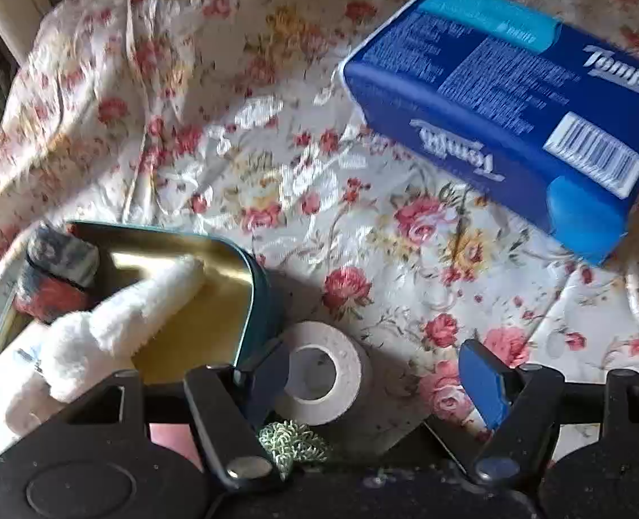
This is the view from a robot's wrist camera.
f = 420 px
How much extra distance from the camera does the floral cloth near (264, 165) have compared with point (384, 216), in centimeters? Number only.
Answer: 4.1
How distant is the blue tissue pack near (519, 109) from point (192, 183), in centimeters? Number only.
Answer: 20.9
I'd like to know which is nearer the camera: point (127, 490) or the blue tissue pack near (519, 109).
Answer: point (127, 490)
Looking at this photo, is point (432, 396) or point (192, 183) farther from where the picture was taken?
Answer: point (192, 183)
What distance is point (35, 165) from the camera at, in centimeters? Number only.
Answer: 30.3
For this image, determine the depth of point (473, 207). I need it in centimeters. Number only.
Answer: 20.8
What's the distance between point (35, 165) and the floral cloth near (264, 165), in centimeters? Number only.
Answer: 22.1
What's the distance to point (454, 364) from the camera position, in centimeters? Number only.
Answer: 18.7
